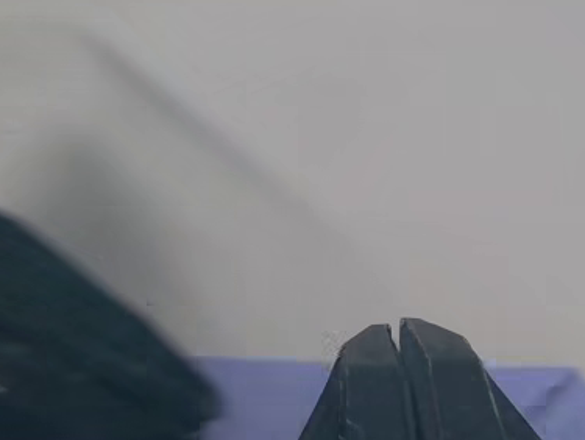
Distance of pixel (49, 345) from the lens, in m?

about 0.081 m

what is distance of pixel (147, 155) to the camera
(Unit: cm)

about 15.4 cm

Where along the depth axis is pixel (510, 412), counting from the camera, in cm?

about 6.6 cm

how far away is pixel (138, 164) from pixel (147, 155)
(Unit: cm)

about 0.4 cm

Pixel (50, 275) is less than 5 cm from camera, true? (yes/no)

no

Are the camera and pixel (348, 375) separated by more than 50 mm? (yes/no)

yes

